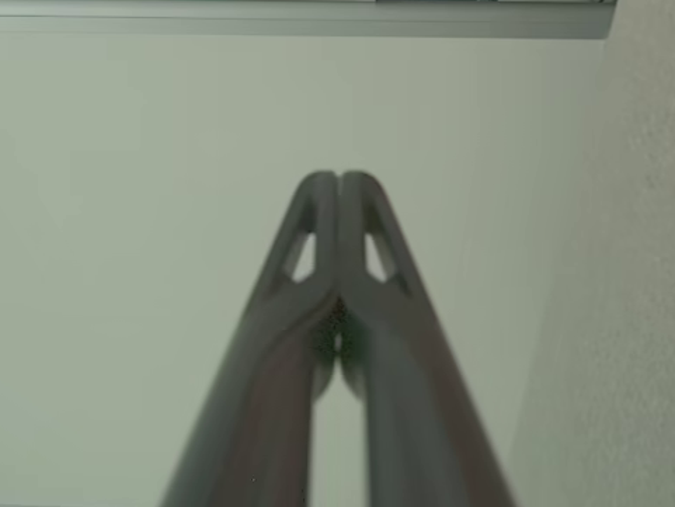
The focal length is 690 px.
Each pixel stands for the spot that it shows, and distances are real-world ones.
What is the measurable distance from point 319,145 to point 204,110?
0.14 meters

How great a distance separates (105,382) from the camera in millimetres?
1107

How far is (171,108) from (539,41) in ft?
1.33

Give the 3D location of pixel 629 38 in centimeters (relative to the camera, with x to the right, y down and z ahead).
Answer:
(15.2, -11.2, 34.4)

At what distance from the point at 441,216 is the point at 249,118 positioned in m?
0.27

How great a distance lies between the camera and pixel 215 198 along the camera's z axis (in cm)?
85.0

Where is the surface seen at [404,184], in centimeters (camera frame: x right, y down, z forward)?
(8.1, -8.5, 82.7)

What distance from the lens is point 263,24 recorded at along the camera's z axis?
2.260 ft

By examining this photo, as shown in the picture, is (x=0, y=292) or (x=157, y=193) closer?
(x=157, y=193)

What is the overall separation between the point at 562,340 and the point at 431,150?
1.249 ft

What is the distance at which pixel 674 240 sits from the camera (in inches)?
11.28

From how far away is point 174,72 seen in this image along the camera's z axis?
0.73m

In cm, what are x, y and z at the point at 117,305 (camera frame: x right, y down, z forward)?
(-30.8, 6.9, 98.8)

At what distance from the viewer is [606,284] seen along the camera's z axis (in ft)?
1.21

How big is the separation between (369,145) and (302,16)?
0.18m

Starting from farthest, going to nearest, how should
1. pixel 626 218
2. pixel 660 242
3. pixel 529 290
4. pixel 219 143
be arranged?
1. pixel 529 290
2. pixel 219 143
3. pixel 626 218
4. pixel 660 242

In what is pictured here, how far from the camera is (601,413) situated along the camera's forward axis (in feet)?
1.24

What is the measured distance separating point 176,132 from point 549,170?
44.0cm

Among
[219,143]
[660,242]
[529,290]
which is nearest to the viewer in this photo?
[660,242]

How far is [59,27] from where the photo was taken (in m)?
0.70

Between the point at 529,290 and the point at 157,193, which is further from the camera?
the point at 529,290

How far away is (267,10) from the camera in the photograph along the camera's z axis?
68.0 cm
